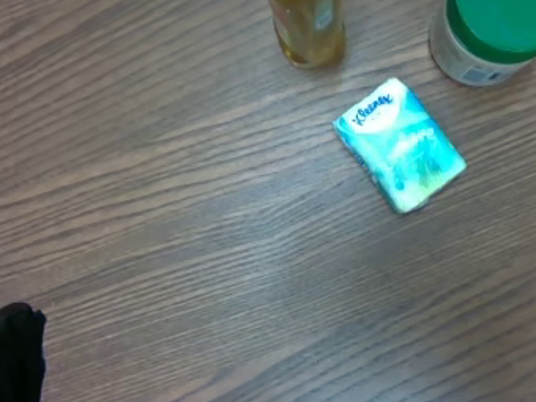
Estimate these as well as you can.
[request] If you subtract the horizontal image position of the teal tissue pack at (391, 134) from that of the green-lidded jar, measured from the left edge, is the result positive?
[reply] yes
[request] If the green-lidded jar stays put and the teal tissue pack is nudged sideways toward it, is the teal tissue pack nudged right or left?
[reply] right
